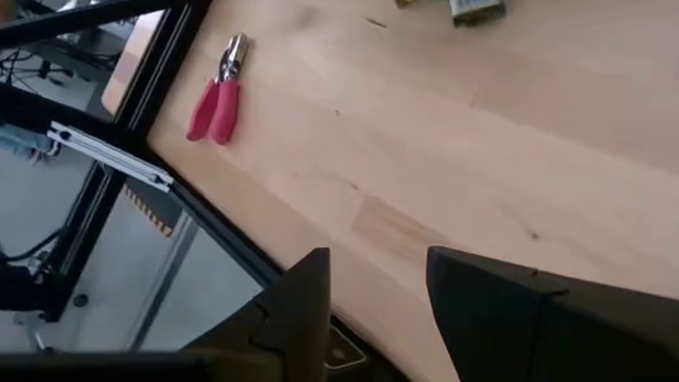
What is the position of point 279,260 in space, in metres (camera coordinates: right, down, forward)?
(-0.055, 0.065, 0.383)

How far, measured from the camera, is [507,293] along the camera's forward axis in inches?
2.84

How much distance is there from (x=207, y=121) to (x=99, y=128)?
0.523 feet

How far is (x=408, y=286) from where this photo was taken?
0.302 meters

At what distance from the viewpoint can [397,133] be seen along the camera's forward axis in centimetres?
33.8

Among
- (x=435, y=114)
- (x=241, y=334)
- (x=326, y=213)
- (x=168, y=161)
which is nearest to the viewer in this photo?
(x=241, y=334)

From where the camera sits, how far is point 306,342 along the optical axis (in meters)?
0.071

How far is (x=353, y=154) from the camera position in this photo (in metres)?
0.359

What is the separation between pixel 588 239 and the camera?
24.2cm

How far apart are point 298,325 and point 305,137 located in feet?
1.117

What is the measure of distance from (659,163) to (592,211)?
43 mm

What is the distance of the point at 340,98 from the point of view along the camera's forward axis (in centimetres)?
38.2

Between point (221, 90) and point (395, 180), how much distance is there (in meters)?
0.245

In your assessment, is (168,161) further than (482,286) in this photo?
Yes

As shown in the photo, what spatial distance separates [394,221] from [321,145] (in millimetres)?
108

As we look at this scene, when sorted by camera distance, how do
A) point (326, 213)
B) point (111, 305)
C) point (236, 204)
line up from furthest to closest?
1. point (111, 305)
2. point (236, 204)
3. point (326, 213)

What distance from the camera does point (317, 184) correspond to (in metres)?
0.375

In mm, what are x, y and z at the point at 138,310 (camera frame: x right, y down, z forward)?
(-964, 573, 1979)

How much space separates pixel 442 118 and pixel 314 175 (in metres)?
0.127

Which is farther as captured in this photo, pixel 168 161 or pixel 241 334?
pixel 168 161

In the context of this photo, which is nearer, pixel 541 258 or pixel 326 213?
pixel 541 258

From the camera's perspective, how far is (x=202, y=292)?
5.694 ft

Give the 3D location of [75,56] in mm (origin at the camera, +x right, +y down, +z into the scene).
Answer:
(-1047, -534, 1646)
